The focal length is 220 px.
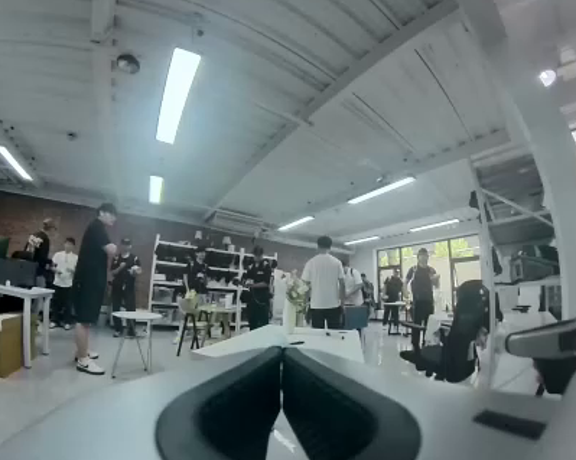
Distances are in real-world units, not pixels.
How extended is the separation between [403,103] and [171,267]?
5045 mm

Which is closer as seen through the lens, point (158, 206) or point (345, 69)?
point (345, 69)

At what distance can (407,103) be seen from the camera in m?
2.06

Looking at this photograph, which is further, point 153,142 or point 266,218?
point 266,218

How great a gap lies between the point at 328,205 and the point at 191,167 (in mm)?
2767

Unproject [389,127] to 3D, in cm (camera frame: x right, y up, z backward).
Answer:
(123.9, 126.7, -245.0)

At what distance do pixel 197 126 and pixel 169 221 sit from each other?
313.3cm

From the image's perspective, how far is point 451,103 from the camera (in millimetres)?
1928

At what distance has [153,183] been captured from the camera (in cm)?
304.8

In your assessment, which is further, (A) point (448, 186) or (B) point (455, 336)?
(A) point (448, 186)

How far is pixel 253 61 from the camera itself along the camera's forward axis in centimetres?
168.7

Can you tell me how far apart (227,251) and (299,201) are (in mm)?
2045

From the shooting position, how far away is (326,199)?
4.59 m

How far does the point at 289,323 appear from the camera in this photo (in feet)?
3.76

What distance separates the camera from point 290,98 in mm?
2134

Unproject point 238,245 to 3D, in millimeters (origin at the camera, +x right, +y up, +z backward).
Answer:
(-1219, -391, -5329)

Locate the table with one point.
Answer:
(272, 339)

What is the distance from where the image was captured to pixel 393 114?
2257 millimetres
